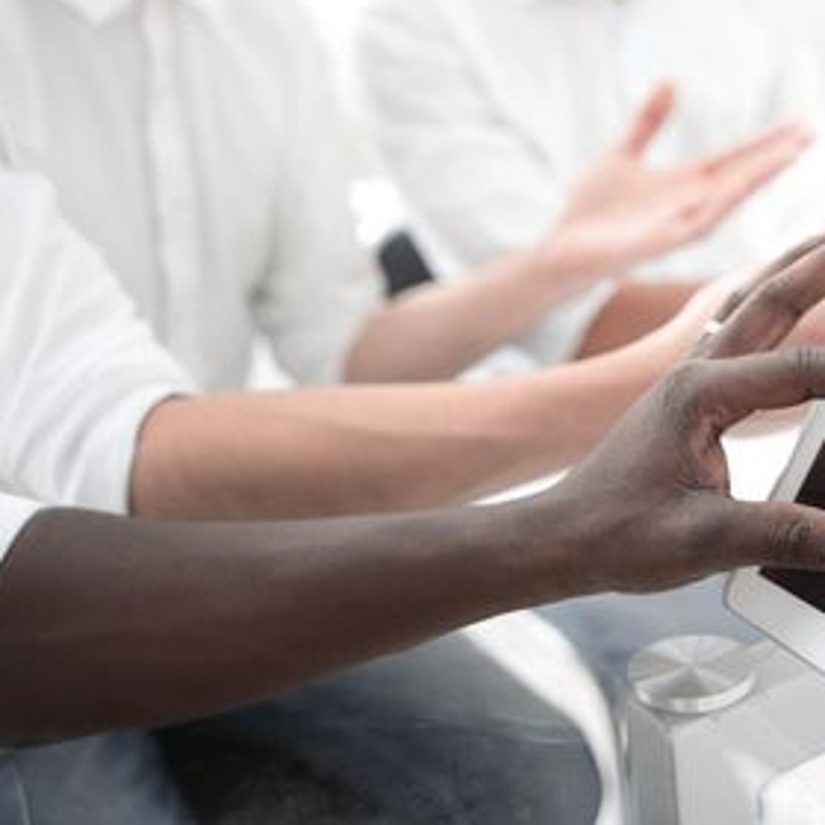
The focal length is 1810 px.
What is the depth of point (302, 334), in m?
1.746
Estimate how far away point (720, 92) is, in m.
1.971
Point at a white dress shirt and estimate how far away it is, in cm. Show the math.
Pixel: (573, 81)
Opposite edges: (372, 134), (791, 16)
Size in pixels = √((791 - 372)² + (134 - 16)²) = 435 px
Actual size ≈ 46.1 cm
Distance = focal length · actual size / size in pixels = 1810 · 46.1 / 435 = 191.8 cm
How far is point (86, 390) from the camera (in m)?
1.205
